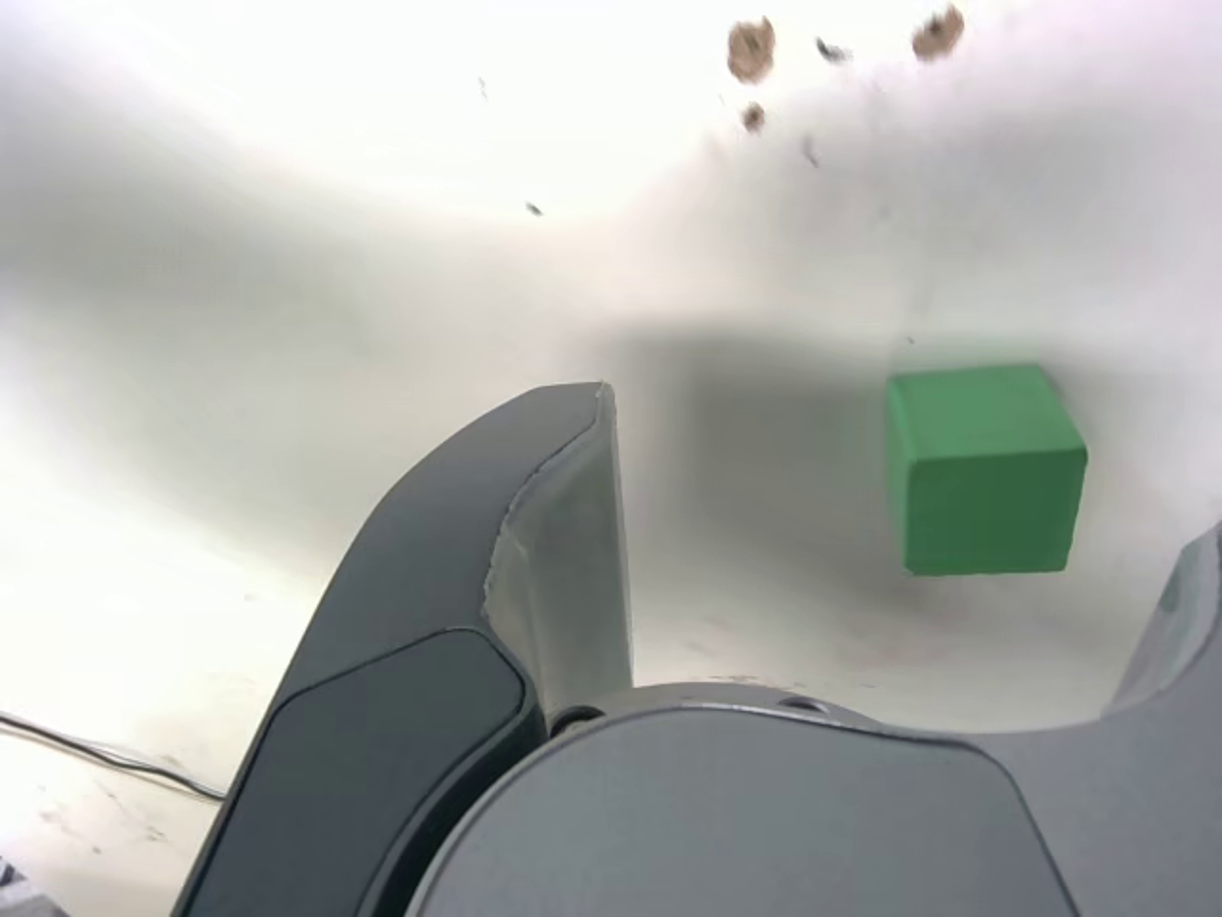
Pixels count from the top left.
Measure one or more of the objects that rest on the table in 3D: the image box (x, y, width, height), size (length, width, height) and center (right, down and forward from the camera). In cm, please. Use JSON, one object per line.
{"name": "green cube", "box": [886, 365, 202, 210], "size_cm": [4.1, 3.8, 4.2], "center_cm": [9.4, 0.1, 19.8]}

